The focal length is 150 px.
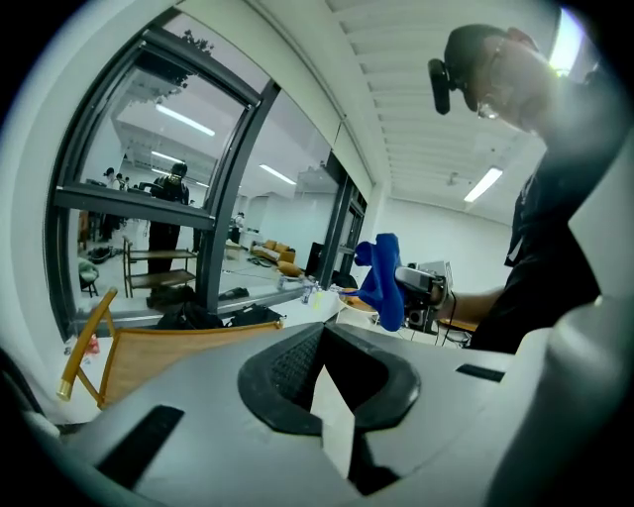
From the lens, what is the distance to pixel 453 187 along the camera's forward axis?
228.5 cm

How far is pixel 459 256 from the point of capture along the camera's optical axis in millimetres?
2722

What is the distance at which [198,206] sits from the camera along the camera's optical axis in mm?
697

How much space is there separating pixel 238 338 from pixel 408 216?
12.857 feet

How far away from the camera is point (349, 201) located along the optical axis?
220.6 cm

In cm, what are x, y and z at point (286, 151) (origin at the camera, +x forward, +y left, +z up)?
(122.9, 31.6, 94.1)

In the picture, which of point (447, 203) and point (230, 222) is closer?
point (230, 222)

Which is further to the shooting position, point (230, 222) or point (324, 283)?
point (324, 283)

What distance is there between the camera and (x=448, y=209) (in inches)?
114.37

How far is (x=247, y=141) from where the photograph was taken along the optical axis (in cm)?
73.1

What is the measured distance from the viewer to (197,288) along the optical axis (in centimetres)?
85.1

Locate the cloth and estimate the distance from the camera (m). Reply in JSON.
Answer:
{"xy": [384, 282], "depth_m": 0.207}

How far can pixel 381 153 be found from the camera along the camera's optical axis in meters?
2.147

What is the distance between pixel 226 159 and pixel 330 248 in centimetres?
178.5

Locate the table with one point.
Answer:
[169,347]

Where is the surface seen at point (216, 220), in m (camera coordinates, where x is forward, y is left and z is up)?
(0.749, 0.598, 0.178)

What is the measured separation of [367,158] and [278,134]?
5.359ft

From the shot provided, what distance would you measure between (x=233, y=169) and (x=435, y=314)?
3.483 ft

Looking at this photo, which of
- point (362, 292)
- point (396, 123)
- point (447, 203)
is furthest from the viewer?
point (447, 203)
